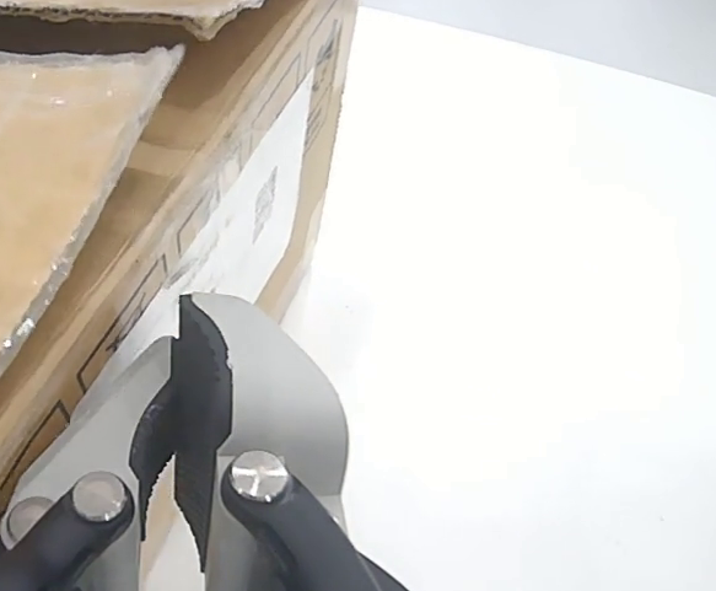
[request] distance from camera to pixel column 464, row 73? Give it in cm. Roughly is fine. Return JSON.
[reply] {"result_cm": 40}
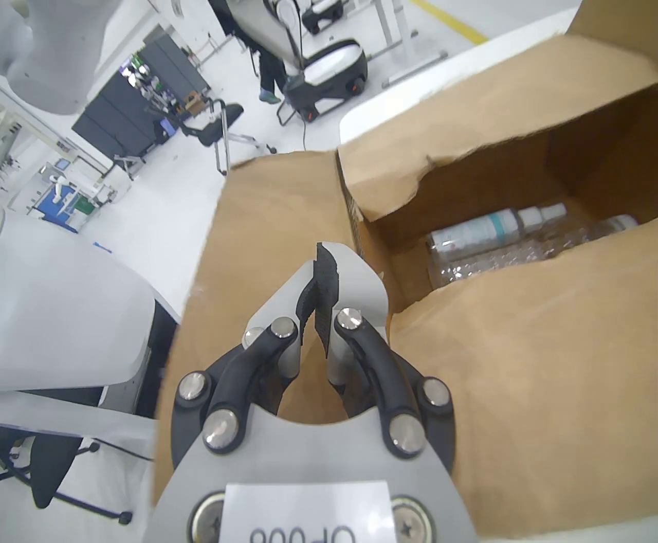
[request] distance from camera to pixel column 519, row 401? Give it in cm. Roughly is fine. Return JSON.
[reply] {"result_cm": 10}
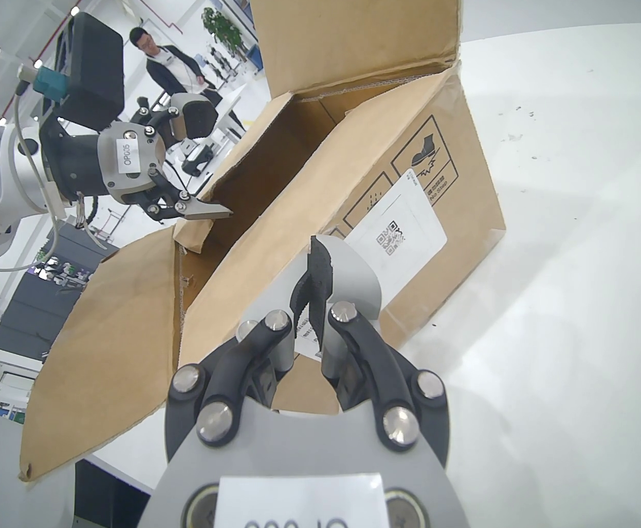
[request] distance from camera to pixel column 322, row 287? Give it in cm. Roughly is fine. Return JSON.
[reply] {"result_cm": 10}
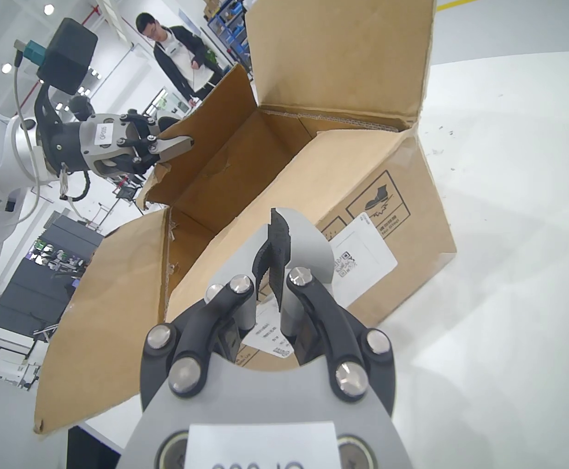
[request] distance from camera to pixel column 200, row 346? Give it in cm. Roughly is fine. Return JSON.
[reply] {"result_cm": 6}
